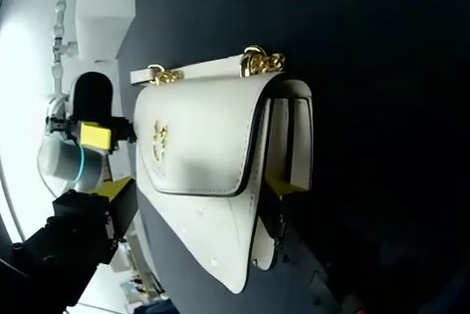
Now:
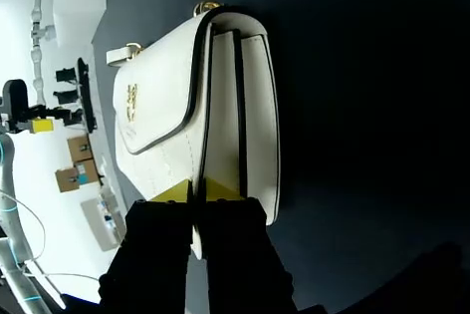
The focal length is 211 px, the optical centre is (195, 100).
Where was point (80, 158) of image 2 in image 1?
hidden
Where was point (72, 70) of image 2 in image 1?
hidden
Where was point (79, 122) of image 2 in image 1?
hidden
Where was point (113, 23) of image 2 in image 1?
[143, 31]
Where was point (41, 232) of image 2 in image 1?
hidden
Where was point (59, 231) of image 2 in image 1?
hidden
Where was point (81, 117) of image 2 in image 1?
hidden
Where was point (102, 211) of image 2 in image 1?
hidden
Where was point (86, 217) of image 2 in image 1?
hidden
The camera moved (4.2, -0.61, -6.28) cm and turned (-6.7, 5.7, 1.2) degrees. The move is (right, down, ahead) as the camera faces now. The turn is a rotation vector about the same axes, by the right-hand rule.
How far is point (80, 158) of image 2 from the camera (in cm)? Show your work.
In image 1: hidden, so can't triangulate
Depth: about 227.9 cm
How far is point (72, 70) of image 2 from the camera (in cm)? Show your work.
In image 1: hidden, so can't triangulate
Depth: about 186.6 cm
